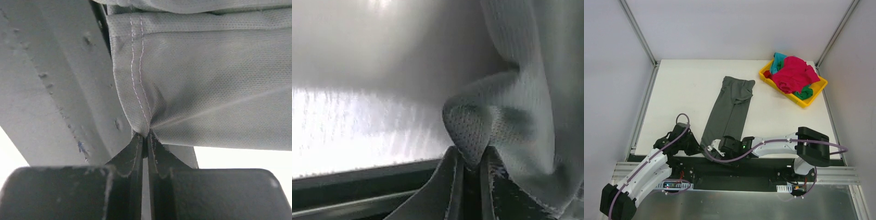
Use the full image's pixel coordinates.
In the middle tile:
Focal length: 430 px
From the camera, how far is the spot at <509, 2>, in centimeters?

13.4

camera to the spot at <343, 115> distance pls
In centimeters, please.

13.6

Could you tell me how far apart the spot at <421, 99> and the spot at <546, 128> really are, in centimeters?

5.9

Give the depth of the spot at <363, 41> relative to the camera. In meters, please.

0.123

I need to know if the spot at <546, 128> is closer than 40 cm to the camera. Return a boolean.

True

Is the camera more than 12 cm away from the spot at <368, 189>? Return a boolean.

True

